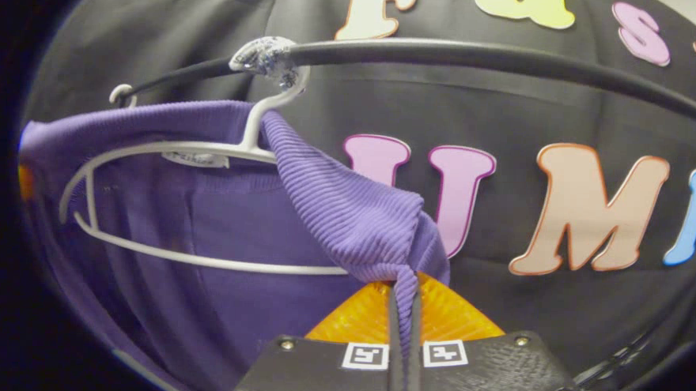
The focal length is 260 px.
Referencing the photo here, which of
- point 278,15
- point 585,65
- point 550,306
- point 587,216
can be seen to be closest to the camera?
point 585,65

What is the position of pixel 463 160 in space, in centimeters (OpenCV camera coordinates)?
(20.0, -6.7, 40.3)

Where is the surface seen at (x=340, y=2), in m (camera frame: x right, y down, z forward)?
(-0.056, -0.558, 0.477)

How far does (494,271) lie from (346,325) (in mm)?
444

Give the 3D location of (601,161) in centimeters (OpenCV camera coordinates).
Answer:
(43.4, -5.2, 26.9)

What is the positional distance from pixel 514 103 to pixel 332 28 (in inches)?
18.52

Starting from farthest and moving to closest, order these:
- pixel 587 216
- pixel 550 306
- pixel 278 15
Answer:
pixel 278 15
pixel 550 306
pixel 587 216

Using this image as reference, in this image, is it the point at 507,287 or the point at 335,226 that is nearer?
the point at 335,226

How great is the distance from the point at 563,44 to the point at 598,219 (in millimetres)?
403

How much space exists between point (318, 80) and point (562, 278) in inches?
28.77

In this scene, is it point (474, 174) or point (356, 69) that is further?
point (356, 69)

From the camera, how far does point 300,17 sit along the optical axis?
538 millimetres

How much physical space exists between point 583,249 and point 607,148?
0.733 feet

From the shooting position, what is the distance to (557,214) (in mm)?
324

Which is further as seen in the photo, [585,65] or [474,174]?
[474,174]

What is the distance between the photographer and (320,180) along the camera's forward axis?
139 mm

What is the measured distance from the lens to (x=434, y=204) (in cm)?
45.6

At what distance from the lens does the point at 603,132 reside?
0.259 metres

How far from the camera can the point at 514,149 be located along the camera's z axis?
357mm

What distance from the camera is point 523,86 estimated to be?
328mm

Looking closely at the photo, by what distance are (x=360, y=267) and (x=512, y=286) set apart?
0.451m

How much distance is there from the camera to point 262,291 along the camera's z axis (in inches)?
7.08

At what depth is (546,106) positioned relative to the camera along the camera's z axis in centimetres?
31.3
